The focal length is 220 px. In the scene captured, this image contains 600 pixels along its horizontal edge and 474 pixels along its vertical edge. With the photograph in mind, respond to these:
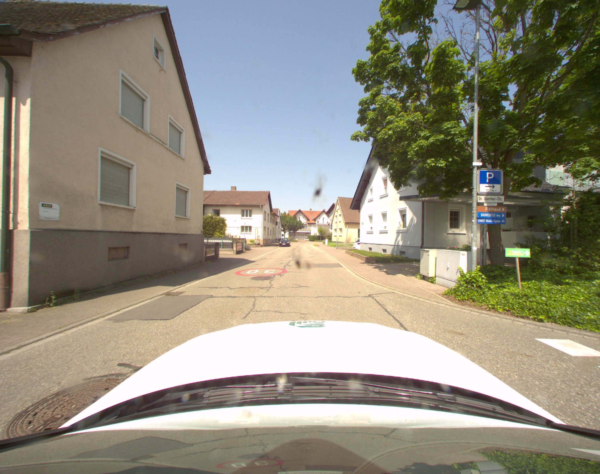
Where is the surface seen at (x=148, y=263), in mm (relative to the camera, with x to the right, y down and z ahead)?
(-5662, 983, 8153)

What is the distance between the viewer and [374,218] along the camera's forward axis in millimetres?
18606

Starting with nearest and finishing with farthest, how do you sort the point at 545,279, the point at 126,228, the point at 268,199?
the point at 545,279, the point at 126,228, the point at 268,199

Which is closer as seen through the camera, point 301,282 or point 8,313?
point 8,313

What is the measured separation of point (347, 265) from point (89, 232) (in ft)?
32.8

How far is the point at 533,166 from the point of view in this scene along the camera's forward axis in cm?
751

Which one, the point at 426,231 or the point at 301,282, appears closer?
the point at 301,282

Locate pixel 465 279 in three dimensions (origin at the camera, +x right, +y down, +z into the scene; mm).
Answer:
(4203, 1120, 5858)

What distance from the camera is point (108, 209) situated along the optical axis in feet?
21.2

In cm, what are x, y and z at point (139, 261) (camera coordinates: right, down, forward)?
(-566, 88, 773)

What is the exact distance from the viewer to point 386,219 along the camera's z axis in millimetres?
17165

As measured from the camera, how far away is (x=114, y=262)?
663cm

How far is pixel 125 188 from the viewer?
728 cm

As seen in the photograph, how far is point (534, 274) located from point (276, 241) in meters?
46.2

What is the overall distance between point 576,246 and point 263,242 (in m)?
30.6

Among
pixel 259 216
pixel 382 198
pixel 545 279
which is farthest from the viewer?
pixel 259 216

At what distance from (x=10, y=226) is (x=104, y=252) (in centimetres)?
190

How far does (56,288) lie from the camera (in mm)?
5042

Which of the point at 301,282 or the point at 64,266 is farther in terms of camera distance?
the point at 301,282

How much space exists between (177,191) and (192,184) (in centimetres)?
128

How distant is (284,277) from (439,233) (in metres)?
9.81

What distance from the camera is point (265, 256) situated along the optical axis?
1817 centimetres

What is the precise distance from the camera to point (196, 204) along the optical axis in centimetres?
1200
